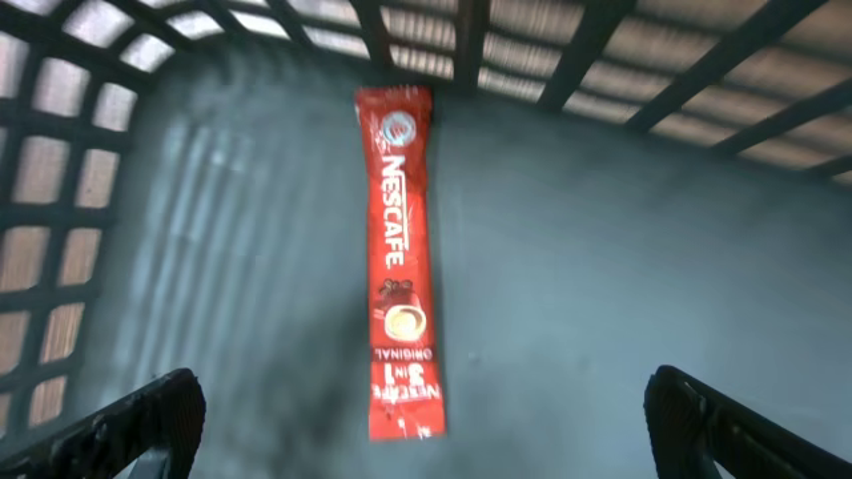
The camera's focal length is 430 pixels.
If the image were mirrored left to right before planning, on which side, right or left, would the basket at (181, 137) appear?
A) right B) left
=> A)
Would taping a card over the right half of the image leave the basket at (181, 137) mostly uncovered?
A) yes B) no
=> A)
